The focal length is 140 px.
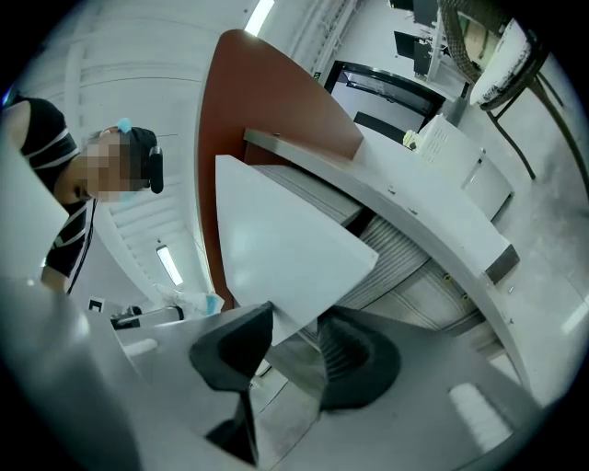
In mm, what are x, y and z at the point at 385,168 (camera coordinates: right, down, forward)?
(280, -199, 362)

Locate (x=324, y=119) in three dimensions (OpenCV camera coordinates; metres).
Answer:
(0.049, -0.185, 0.185)

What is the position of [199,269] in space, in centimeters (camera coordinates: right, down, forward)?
(-208.6, 81.1, 265.4)

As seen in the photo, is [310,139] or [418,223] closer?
[418,223]

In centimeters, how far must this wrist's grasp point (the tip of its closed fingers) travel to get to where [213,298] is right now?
11.5

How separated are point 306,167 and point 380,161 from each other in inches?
16.25

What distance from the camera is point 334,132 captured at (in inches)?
9.07

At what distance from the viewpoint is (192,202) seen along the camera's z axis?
145.0 centimetres

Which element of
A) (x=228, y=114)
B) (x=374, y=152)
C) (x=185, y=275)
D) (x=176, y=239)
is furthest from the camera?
(x=185, y=275)

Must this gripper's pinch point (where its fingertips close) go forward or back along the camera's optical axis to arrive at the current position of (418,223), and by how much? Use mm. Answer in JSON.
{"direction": "back", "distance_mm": 44}

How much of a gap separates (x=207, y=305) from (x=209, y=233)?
94mm

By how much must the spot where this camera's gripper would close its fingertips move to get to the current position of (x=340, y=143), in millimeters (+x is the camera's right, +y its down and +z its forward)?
(111, -258, 168)

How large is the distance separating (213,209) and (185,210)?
2.299 metres

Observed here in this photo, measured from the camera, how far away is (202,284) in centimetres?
316.7

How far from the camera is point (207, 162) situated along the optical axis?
0.346ft

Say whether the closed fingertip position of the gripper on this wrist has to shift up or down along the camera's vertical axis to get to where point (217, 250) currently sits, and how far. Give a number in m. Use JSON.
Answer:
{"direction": "up", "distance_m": 0.027}

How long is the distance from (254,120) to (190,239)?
284.6cm

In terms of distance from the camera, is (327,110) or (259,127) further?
(327,110)

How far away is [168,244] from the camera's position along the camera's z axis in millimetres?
2064

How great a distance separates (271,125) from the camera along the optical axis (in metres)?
0.129

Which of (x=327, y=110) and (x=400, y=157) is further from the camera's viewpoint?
(x=400, y=157)

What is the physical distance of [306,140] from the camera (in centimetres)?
18.8

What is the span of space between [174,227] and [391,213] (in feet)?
9.668

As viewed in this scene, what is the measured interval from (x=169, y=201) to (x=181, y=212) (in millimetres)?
328

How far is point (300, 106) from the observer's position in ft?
0.453

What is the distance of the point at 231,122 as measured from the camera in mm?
98

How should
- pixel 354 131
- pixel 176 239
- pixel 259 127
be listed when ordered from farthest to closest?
pixel 176 239
pixel 354 131
pixel 259 127
